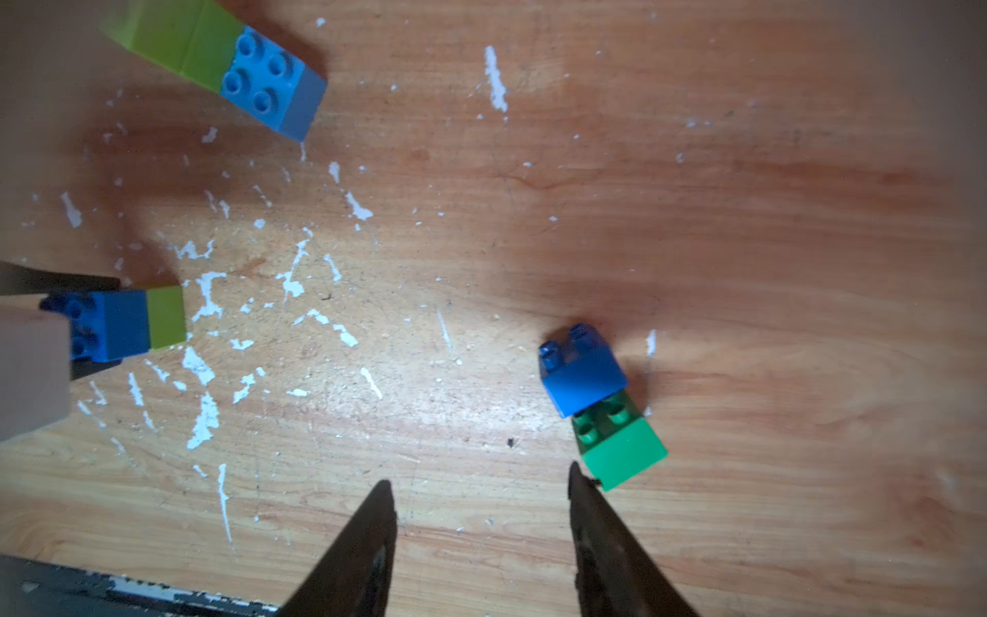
Which direction, right or left from the camera's perspective, does the blue brick at (584, 376) travel if someone pushes it directly away from the lime green brick at (166, 307)?
right
If a robot asked for the rightmost of the blue brick at (584, 376) and the lime green brick at (166, 307) picked the blue brick at (584, 376), did it make a mistake?
no
